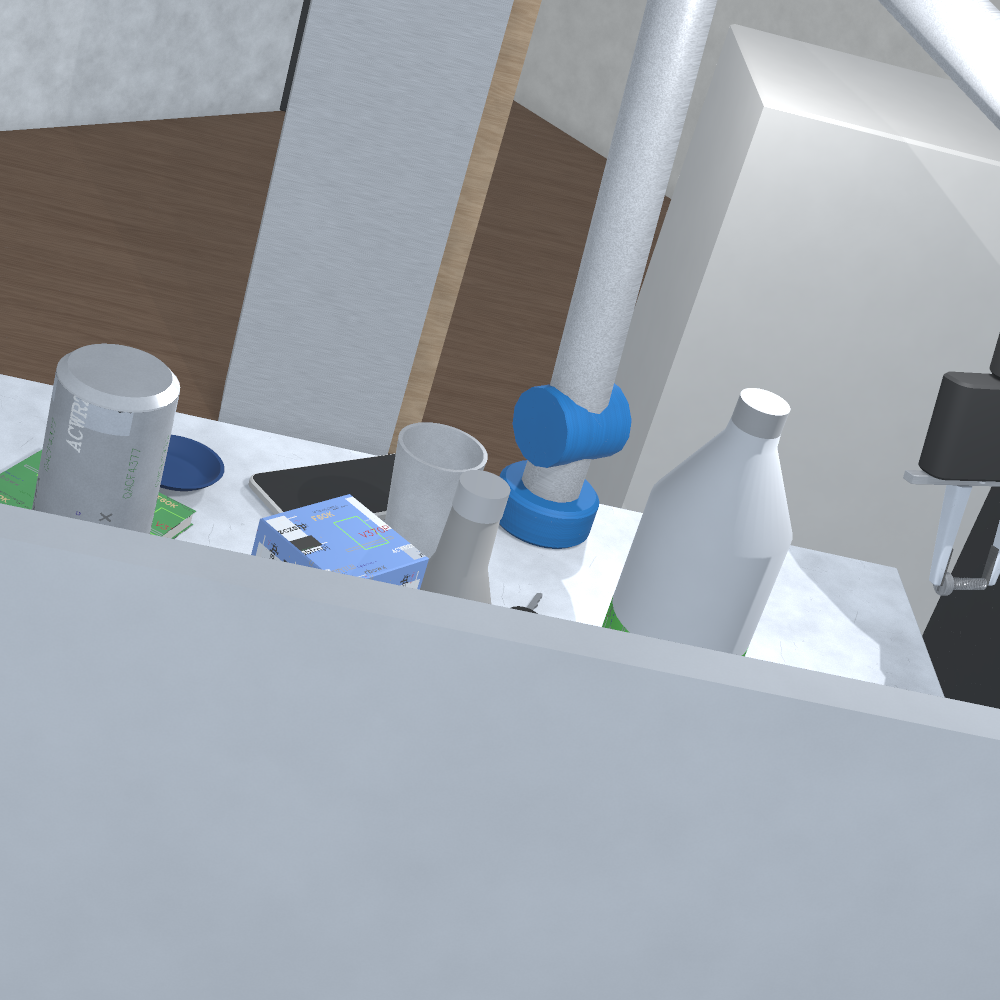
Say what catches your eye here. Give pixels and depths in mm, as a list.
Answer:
- cup (428, 480): 1393 mm

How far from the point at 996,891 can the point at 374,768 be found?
0.797ft

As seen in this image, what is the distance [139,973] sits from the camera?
753 mm

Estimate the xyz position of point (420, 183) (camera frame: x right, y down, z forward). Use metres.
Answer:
(-0.123, -0.491, 3.041)

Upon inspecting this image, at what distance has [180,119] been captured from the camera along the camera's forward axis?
432.5cm

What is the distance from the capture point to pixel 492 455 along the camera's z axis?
134.72 inches

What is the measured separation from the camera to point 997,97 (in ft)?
3.835

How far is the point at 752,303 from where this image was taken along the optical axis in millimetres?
2276

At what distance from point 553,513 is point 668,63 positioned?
1.166ft

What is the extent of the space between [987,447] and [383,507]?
49.1 cm

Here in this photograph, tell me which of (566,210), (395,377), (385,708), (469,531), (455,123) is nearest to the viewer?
(385,708)

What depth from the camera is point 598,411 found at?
1.487 m

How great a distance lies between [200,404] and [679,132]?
201.2cm

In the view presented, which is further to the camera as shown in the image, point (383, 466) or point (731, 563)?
point (383, 466)

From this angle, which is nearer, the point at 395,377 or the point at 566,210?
the point at 395,377

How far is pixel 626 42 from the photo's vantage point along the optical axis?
4725mm

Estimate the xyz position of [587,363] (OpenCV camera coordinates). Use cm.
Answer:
(6.5, -10.2, 146.3)

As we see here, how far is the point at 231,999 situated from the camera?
76.1 centimetres
